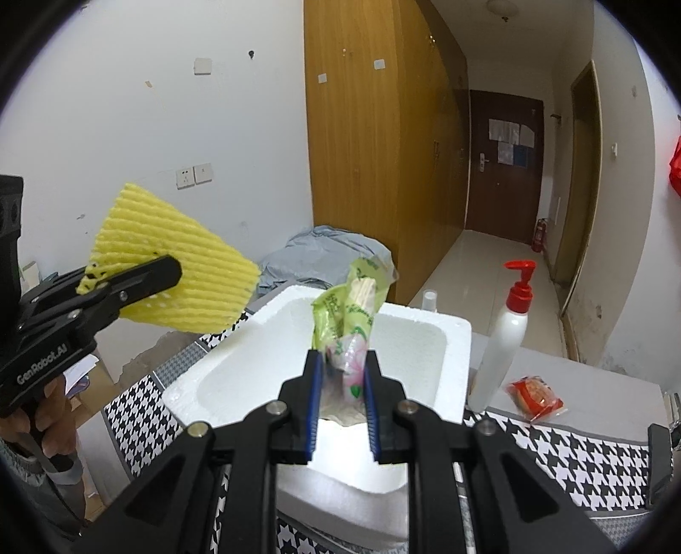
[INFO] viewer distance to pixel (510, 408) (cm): 27.4
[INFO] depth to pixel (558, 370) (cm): 30.7
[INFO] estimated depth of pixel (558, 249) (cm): 194.6
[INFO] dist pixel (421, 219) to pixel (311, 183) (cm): 74.9
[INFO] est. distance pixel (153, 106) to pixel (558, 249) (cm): 325.0
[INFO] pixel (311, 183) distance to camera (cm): 152.3
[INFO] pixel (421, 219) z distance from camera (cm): 164.0
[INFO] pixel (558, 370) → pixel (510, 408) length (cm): 13.9
